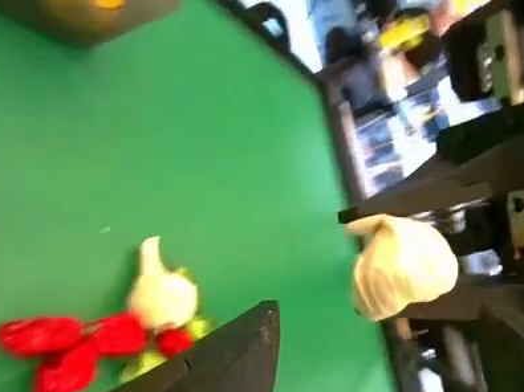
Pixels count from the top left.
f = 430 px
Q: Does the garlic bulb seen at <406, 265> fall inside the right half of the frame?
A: yes
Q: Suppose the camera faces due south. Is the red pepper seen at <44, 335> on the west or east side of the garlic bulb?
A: east
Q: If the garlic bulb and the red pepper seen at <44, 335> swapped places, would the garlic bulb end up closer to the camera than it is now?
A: no
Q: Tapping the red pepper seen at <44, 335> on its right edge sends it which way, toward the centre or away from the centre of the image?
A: away from the centre
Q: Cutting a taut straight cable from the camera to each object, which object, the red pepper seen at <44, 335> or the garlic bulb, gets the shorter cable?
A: the garlic bulb
